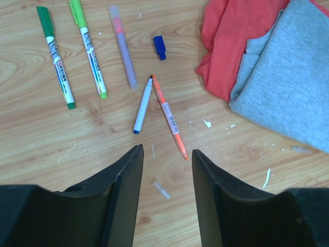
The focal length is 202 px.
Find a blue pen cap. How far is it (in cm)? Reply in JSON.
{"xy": [159, 47], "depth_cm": 28.9}
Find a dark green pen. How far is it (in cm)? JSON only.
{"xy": [55, 62], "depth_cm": 26.6}
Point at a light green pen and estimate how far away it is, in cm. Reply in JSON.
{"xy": [88, 49], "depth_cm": 27.4}
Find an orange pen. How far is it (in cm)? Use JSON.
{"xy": [169, 116], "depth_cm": 29.4}
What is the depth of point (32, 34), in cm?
27.0
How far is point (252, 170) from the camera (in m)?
0.326
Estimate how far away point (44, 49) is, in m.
0.273
